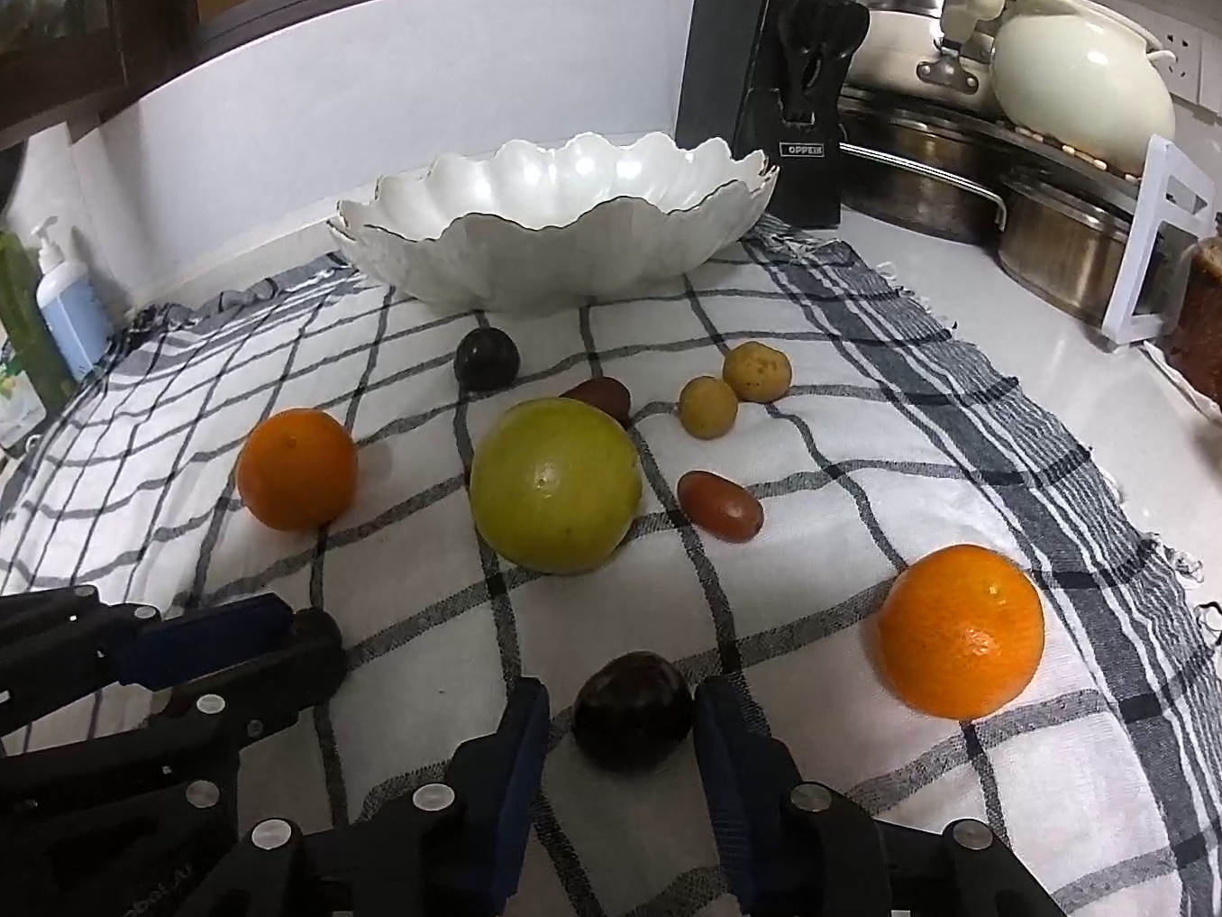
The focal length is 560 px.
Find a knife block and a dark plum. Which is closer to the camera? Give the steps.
Knife block: pixel (794, 103), depth ≈ 29.6 cm
Dark plum: pixel (633, 711), depth ≈ 11.0 cm
Depths: 11.0 < 29.6
Closer: dark plum
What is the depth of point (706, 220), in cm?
23.2
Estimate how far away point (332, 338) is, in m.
0.291
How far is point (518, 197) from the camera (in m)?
0.384
